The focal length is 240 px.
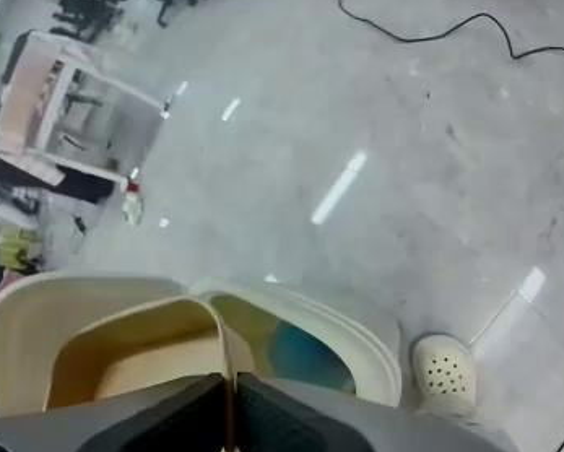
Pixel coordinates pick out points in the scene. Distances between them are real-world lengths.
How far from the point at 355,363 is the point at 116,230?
146.1cm

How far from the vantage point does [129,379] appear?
0.133 meters

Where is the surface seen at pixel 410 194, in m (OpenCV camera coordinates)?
(0.285, -0.072, 0.539)

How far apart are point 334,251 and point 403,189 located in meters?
0.212

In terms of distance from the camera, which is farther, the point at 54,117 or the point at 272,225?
the point at 54,117

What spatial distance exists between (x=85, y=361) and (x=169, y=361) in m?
0.069

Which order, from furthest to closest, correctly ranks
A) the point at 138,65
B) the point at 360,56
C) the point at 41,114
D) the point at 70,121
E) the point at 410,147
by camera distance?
the point at 70,121
the point at 138,65
the point at 41,114
the point at 360,56
the point at 410,147

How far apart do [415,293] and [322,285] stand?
0.685ft

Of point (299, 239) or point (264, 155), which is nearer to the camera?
point (299, 239)

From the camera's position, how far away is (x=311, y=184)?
2.188ft

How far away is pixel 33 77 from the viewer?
643mm

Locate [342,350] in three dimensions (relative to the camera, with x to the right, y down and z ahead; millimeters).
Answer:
(51, 98, 186)

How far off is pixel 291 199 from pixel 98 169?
1.124m

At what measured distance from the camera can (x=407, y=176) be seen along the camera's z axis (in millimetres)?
549

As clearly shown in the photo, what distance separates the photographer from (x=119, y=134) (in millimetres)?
1495

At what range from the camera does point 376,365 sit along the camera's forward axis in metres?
0.178

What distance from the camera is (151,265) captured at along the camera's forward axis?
3.152ft

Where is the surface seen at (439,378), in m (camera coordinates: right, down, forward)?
(0.322, 0.284, 0.408)

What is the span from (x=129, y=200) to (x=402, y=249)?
1161mm

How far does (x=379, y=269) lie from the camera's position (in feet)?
1.769

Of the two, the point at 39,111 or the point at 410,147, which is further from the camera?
the point at 39,111

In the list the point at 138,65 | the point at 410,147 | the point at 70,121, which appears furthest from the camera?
the point at 70,121

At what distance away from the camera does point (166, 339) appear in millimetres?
143
